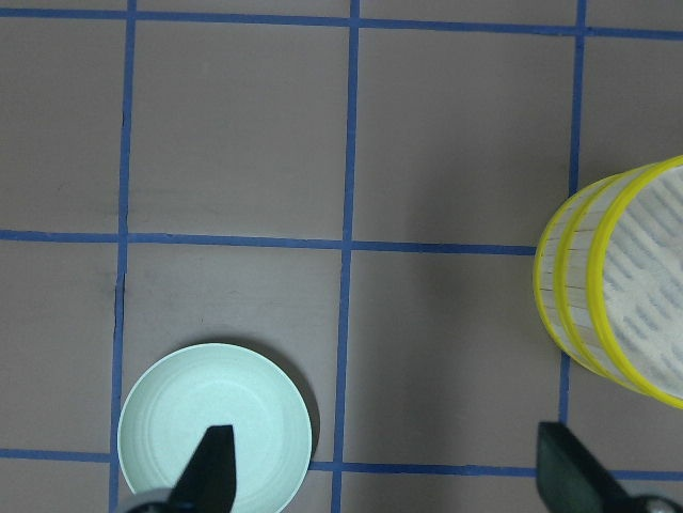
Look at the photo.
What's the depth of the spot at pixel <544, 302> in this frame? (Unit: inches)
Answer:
Approximately 19.9 inches.
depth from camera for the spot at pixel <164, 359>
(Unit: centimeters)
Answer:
Approximately 50.8 centimeters.
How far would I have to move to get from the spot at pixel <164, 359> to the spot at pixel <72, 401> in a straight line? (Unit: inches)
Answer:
Approximately 4.9 inches.
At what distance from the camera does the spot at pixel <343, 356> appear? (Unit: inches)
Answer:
Approximately 21.1 inches.
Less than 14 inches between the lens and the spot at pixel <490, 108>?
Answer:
No.
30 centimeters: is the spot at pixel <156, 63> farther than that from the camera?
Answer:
Yes.
